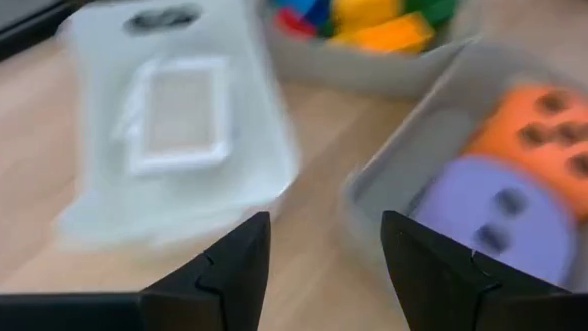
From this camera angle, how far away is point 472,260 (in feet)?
0.227

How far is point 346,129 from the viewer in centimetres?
30.7

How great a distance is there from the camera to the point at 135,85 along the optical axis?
25.2 centimetres

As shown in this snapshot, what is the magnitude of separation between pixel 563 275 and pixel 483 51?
0.171 meters

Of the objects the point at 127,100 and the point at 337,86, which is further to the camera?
the point at 337,86

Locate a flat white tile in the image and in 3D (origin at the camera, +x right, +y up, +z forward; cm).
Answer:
(182,116), at (-8.1, 3.5, 23.4)

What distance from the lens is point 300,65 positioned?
1.010 feet

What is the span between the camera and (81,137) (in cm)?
29.0

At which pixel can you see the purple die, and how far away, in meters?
(497,217), 0.187 meters

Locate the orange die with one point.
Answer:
[552,142]

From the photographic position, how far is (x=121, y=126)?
0.787 ft

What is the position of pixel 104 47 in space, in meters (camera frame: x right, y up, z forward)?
(-0.155, 0.097, 0.264)

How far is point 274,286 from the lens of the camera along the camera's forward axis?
24.1 cm

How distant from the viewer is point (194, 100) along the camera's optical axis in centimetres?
24.1

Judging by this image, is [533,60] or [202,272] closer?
[202,272]

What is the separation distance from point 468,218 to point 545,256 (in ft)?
0.146

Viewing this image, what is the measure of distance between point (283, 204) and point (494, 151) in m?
0.158

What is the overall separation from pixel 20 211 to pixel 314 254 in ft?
0.777

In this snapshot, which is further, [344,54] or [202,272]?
[344,54]

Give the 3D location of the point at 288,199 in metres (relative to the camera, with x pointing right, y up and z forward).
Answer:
(-0.005, -0.028, 0.273)
